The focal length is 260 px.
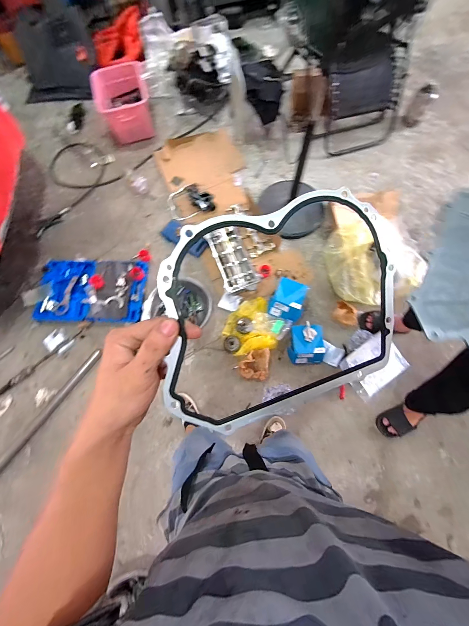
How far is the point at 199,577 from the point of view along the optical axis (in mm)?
265

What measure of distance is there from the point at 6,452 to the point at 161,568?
5.457 feet

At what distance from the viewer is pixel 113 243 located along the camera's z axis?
5.969ft

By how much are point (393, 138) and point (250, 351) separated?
6.532 ft

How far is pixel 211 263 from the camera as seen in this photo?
1781mm

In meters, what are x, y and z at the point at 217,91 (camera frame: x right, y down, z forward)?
(-0.135, -1.772, 2.094)

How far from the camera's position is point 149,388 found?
0.228 meters

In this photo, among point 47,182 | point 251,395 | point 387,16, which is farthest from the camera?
point 47,182

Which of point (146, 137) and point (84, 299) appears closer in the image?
point (84, 299)

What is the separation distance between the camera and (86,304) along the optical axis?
161.3cm

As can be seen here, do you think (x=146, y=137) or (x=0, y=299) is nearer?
(x=0, y=299)

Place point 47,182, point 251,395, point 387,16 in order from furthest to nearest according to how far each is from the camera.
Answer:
point 47,182 → point 387,16 → point 251,395

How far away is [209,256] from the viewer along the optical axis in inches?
69.57

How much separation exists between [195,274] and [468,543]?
197.3 centimetres

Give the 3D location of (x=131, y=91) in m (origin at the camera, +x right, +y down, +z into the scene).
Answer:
(-0.790, -1.691, 1.999)

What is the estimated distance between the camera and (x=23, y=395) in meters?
1.520

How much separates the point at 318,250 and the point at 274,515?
1628 mm

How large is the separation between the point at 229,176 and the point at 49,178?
140.2 cm

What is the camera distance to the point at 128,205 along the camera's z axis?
191.5 cm

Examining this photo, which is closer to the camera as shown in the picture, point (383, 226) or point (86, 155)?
point (383, 226)

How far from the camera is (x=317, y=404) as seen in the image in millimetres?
1425

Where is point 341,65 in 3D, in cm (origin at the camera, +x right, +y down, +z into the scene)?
(68.5, -158.0, 167.1)

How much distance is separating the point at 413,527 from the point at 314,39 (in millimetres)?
2903
